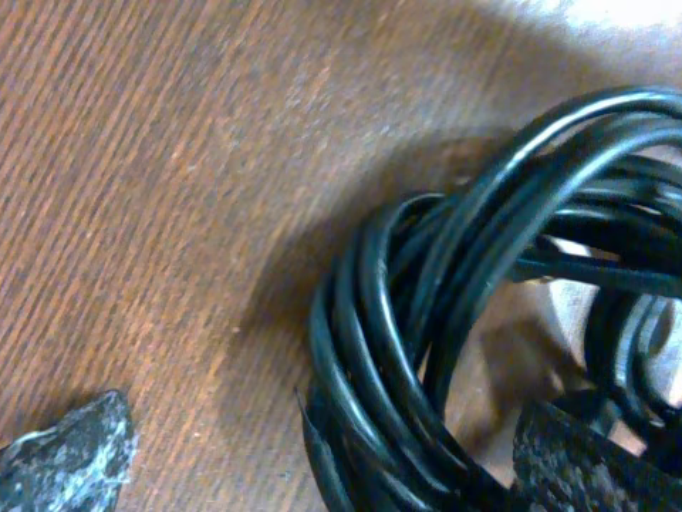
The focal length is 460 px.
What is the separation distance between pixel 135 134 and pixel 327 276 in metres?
0.05

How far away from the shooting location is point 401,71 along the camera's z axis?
116 mm

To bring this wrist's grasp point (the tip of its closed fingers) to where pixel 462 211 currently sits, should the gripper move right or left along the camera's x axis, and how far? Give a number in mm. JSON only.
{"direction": "right", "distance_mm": 26}

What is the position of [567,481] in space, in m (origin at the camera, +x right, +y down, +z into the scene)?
(0.039, 0.039, 0.079)

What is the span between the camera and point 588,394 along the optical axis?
0.12 meters

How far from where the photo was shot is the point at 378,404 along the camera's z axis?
0.274 feet

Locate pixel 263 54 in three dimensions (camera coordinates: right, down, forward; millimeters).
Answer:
(-18, -47, 108)

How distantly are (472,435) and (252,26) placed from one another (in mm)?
115

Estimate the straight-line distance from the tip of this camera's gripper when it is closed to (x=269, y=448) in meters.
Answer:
0.02

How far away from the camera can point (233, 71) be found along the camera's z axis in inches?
4.20

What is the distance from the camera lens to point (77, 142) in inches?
3.91

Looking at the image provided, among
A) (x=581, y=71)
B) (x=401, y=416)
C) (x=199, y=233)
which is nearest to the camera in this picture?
(x=401, y=416)

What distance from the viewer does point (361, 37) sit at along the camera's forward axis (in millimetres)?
114

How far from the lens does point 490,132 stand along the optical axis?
0.12 metres

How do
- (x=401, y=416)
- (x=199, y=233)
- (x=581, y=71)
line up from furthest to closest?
(x=581, y=71) → (x=199, y=233) → (x=401, y=416)

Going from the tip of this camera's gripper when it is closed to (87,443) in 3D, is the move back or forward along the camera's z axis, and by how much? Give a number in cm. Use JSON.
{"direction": "back", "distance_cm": 1.9}

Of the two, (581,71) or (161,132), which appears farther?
(581,71)

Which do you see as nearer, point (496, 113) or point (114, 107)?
point (114, 107)

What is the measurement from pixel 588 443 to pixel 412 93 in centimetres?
8.6

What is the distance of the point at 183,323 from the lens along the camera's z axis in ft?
0.34

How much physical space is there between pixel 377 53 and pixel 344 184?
3.4 centimetres

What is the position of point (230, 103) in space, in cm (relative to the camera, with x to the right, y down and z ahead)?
(-2.6, -3.5, 10.7)

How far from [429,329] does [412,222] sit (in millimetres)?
23

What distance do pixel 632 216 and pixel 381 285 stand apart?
53 mm

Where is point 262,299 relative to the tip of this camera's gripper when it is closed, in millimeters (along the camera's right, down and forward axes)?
(-16, -24, 14)

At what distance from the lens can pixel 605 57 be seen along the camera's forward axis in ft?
0.43

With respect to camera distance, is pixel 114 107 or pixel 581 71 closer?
pixel 114 107
